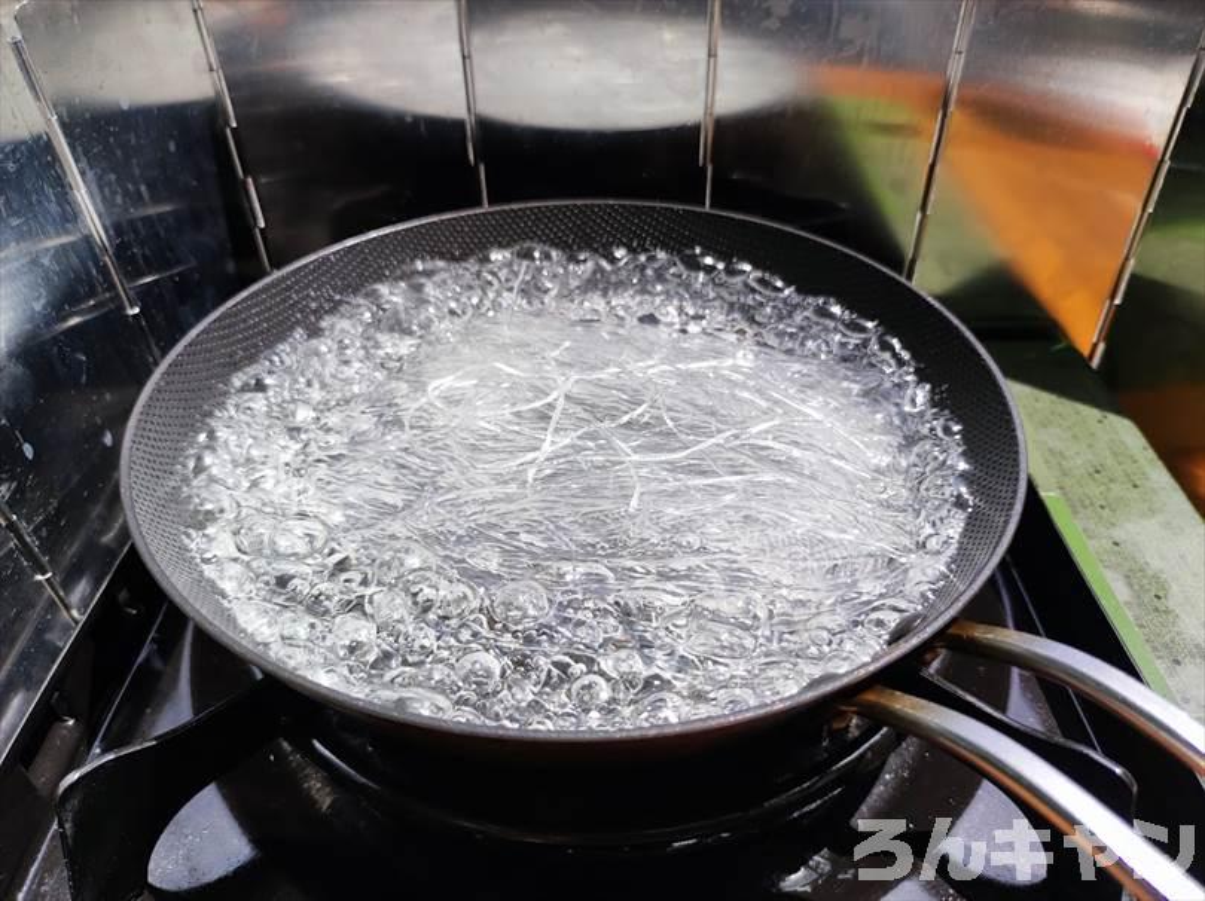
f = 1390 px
What's the distance to the point at x=52, y=280 from the camera position? Answer: 48.7 centimetres, roughly.
What's the distance to the pan rim from the camera position? Answer: 36.9 centimetres, roughly.
What's the distance to the point at x=3, y=388 from the camera position? Answer: 45.6 centimetres, roughly.
What's the distance to the point at x=298, y=323 from the camera position? Answer: 55.0 centimetres, roughly.
